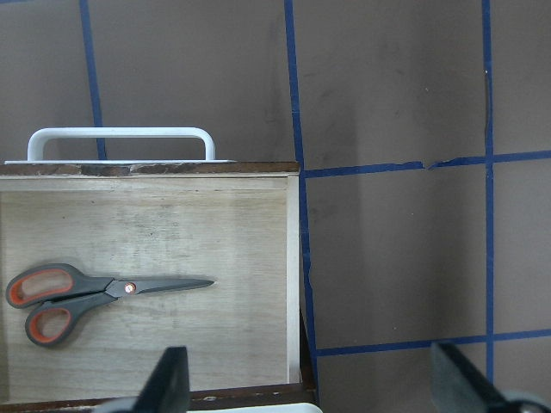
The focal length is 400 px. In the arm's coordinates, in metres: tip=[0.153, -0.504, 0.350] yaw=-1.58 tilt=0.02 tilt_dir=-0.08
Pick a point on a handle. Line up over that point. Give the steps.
Handle: at (50, 281)
Spot straight below the gripper: (291, 253)
Offset right in the picture ~ -0.234 m
Offset up in the picture ~ -0.028 m
Picture right, in the arm's axes = (cos(yaw), sin(yaw)) = (cos(-1.58), sin(-1.58)) = (-0.009, -1.000)
Picture up, in the arm's axes = (-sin(yaw), cos(yaw)) = (1.000, -0.009)
Move = offset right * picture right + offset up * picture up = -0.234 * (-0.009, -1.000) + (-0.028) * (1.000, -0.009) = (-0.026, 0.234) m
Target = tip + move = (0.153, -0.504) + (-0.026, 0.234) = (0.127, -0.270) m
Distance to move = sqrt((-0.026)**2 + 0.234**2) = 0.235 m
Lined up already (within 0.02 m)? 0.235 >= 0.02, so no
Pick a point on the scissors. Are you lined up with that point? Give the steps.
Scissors: at (65, 292)
Spot straight below the gripper: (291, 253)
Offset right in the picture ~ -0.217 m
Offset up in the picture ~ -0.038 m
Picture right, in the arm's axes = (cos(yaw), sin(yaw)) = (cos(-1.58), sin(-1.58)) = (-0.009, -1.000)
Picture up, in the arm's axes = (-sin(yaw), cos(yaw)) = (1.000, -0.009)
Move = offset right * picture right + offset up * picture up = -0.217 * (-0.009, -1.000) + (-0.038) * (1.000, -0.009) = (-0.036, 0.217) m
Target = tip + move = (0.153, -0.504) + (-0.036, 0.217) = (0.117, -0.287) m
Distance to move = sqrt((-0.036)**2 + 0.217**2) = 0.220 m
Lined up (within 0.02 m)? 0.220 >= 0.02, so no
